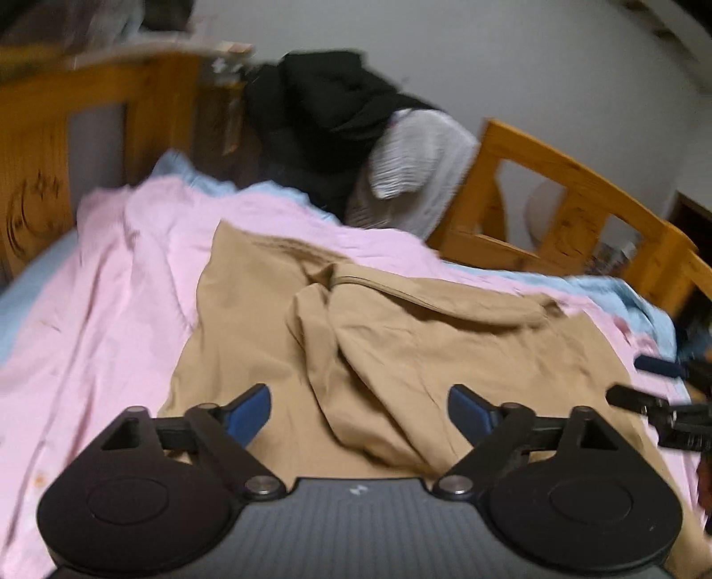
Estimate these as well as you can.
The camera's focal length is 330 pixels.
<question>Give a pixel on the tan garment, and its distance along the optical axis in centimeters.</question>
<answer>x=401, y=338, 25.1cm</answer>
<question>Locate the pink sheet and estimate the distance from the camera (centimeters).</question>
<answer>x=111, y=285, 23.6cm</answer>
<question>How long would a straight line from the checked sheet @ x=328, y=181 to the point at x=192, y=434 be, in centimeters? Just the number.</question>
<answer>Checked sheet not found</answer>
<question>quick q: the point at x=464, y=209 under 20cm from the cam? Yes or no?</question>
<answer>No</answer>
